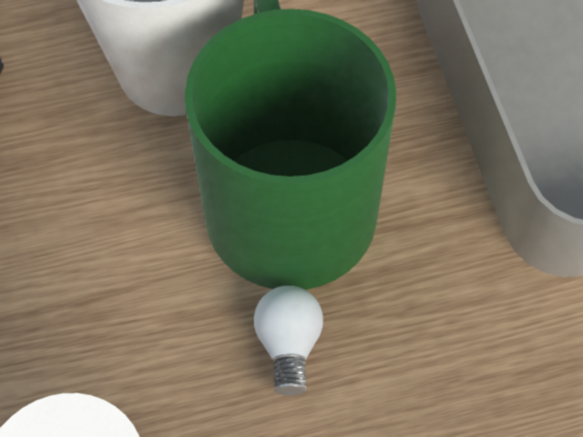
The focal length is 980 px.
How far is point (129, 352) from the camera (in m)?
0.434
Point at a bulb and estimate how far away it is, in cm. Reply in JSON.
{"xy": [289, 334], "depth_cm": 41.0}
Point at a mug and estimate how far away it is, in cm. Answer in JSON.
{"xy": [291, 126], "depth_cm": 47.0}
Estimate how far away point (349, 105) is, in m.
0.436
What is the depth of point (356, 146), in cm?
45.6
